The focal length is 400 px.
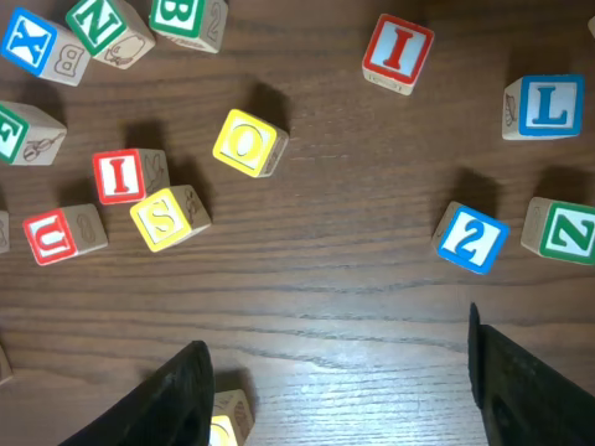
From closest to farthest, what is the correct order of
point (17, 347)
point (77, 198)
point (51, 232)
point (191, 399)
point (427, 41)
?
point (191, 399) → point (427, 41) → point (51, 232) → point (77, 198) → point (17, 347)

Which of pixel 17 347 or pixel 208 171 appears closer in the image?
pixel 208 171

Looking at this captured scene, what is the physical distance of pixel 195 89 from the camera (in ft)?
0.851

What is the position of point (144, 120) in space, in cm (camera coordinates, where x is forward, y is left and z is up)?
(26.9, 9.9, 6.7)

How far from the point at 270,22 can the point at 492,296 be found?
215 millimetres

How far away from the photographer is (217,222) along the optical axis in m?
0.268

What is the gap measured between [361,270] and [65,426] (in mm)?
256

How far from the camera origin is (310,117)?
0.808 feet

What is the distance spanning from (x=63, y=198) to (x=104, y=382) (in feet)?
0.443

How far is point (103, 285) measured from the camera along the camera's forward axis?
0.293m

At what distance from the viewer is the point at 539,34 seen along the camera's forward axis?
0.213 metres

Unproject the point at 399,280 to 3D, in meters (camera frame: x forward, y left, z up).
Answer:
(0.249, -0.065, -0.036)

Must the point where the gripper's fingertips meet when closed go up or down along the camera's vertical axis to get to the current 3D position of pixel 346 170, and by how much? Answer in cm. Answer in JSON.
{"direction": "up", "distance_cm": 6.7}

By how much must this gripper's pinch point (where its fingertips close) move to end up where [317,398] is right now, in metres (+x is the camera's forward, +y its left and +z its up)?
(0.176, -0.007, -0.084)

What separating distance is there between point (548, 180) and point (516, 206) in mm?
23

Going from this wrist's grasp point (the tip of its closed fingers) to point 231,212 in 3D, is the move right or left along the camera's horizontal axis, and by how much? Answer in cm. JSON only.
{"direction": "left", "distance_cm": 5.0}

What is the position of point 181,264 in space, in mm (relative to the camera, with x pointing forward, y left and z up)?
(278, 77, -28)

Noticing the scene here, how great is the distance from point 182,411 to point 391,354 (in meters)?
0.200

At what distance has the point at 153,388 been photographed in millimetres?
75

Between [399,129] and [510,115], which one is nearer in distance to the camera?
[510,115]

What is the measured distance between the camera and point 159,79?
0.263 metres

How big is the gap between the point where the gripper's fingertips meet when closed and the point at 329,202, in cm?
16.4

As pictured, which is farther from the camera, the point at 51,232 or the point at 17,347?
the point at 17,347

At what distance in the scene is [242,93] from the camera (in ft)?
0.832

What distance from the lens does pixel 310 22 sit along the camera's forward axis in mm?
239

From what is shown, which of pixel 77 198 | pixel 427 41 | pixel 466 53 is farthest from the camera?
pixel 77 198

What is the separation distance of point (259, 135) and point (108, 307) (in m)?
0.171
